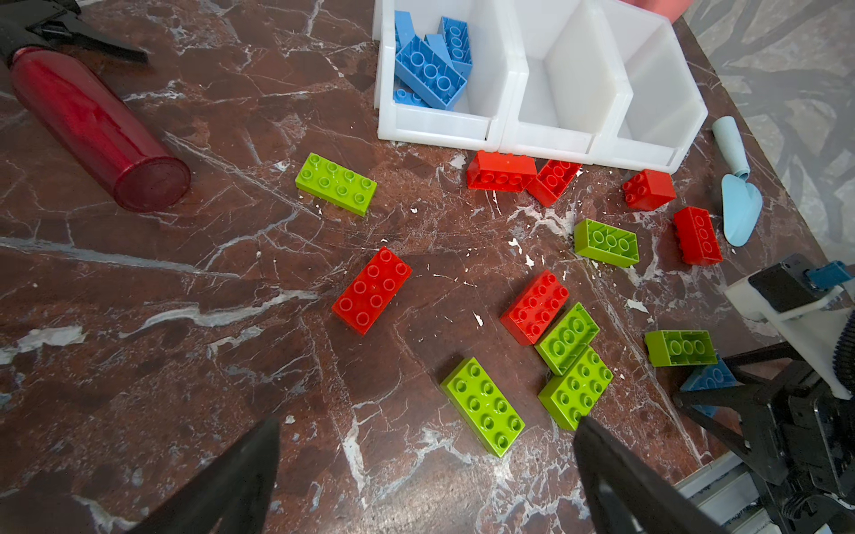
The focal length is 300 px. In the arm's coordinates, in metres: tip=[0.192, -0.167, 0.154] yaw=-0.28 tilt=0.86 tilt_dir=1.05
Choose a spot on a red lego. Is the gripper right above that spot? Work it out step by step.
Red lego: pixel (363, 301)
Going straight down, the gripper lands at: (369, 409)
Offset right in the picture ≈ -0.011 m
Offset up in the picture ≈ 0.073 m
Picture right, in the arm's axes = (cos(yaw), sin(yaw)) = (cos(-0.28), sin(-0.28)) = (0.961, -0.276)
Picture up, in the arm's axes = (-sin(yaw), cos(yaw)) = (0.276, 0.961)
Move = offset right · picture right + offset up · picture up = -0.011 · (0.961, -0.276) + 0.073 · (0.276, 0.961) = (0.010, 0.073) m
New position = tip + move = (0.192, -0.167) + (0.010, 0.073) = (0.202, -0.094) m
Distance to move = √(0.010² + 0.073²) = 0.074 m
Lined up (within 0.02 m)? 0.074 ≥ 0.02, so no
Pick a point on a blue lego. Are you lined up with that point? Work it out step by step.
Blue lego: pixel (452, 28)
Going straight down, the gripper lands at: (369, 409)
Offset right in the picture ≈ 0.068 m
Offset up in the picture ≈ 0.374 m
Picture right, in the arm's axes = (cos(yaw), sin(yaw)) = (cos(-0.28), sin(-0.28)) = (0.961, -0.276)
Picture up, in the arm's axes = (-sin(yaw), cos(yaw)) = (0.276, 0.961)
Move = offset right · picture right + offset up · picture up = 0.068 · (0.961, -0.276) + 0.374 · (0.276, 0.961) = (0.169, 0.341) m
New position = tip + move = (0.192, -0.167) + (0.169, 0.341) = (0.361, 0.174) m
Distance to move = √(0.169² + 0.341²) = 0.381 m
Lined up (within 0.02 m)? 0.381 ≥ 0.02, so no
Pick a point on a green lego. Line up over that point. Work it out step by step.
Green lego: pixel (473, 394)
Going straight down, the gripper lands at: (369, 409)
Offset right in the picture ≈ 0.077 m
Offset up in the picture ≈ 0.010 m
Picture right, in the arm's axes = (cos(yaw), sin(yaw)) = (cos(-0.28), sin(-0.28)) = (0.961, -0.276)
Picture up, in the arm's axes = (-sin(yaw), cos(yaw)) = (0.276, 0.961)
Move = offset right · picture right + offset up · picture up = 0.077 · (0.961, -0.276) + 0.010 · (0.276, 0.961) = (0.077, -0.012) m
New position = tip + move = (0.192, -0.167) + (0.077, -0.012) = (0.269, -0.179) m
Distance to move = √(0.077² + (-0.012)²) = 0.078 m
Lined up before the move (within 0.02 m)? 0.078 ≥ 0.02, so no
